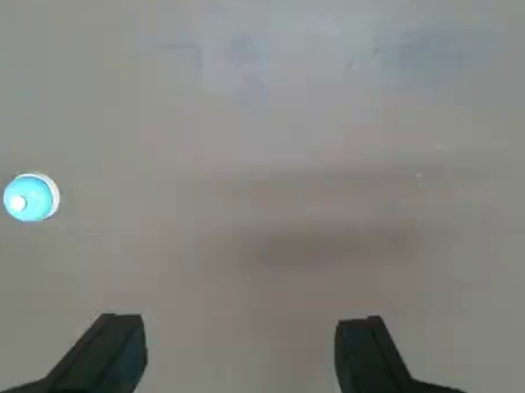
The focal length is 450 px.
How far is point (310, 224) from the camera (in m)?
0.57
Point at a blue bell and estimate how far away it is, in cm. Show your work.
Position in the image: (31, 197)
Endpoints: (31, 173), (31, 220)
Size in pixels = 220 - 173 = 47 px
Physical size ≈ 6.0 cm
Depth = focal length · physical size / size in pixels = 450 · 6.0 / 47 = 57.4 cm
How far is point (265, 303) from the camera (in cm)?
59.2
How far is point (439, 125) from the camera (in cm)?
53.3
